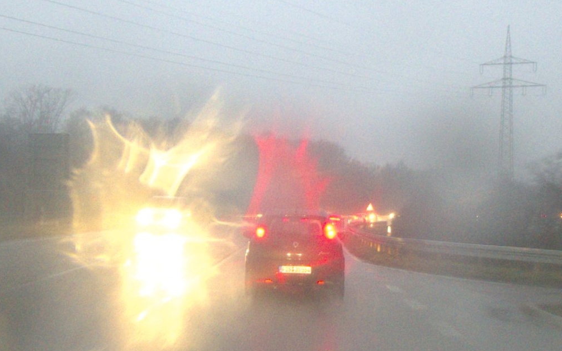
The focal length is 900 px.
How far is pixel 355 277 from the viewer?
13.6 meters

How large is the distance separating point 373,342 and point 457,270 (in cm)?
1364

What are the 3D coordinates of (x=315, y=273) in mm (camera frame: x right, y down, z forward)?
(525, 1408, 13634)

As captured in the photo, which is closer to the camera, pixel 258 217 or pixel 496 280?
pixel 258 217

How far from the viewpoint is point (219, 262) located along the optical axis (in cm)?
1378

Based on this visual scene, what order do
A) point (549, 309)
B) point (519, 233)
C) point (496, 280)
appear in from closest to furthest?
point (549, 309) < point (496, 280) < point (519, 233)

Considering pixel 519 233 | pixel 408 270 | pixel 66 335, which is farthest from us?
pixel 519 233

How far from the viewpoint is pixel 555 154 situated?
28215 mm

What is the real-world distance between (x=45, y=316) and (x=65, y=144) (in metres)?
34.9

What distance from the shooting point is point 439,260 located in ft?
81.0

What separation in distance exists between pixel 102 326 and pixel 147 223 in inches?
1435

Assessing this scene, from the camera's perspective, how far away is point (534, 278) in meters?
21.2

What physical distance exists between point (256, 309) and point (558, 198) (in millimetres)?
15448

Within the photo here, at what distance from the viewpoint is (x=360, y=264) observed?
13.8 m

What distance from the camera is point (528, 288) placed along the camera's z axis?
21.1 m

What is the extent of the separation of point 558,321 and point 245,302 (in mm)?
4579

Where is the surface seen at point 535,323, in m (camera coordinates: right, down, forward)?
(3.80, 2.11, 13.31)

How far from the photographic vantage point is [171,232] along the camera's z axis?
4734 centimetres

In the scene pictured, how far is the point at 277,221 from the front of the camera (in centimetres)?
1375

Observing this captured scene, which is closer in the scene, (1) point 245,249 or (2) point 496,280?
(1) point 245,249

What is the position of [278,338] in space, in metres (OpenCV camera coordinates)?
(-0.03, 2.33, 13.51)

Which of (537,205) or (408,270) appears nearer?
(408,270)

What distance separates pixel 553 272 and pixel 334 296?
1002 centimetres
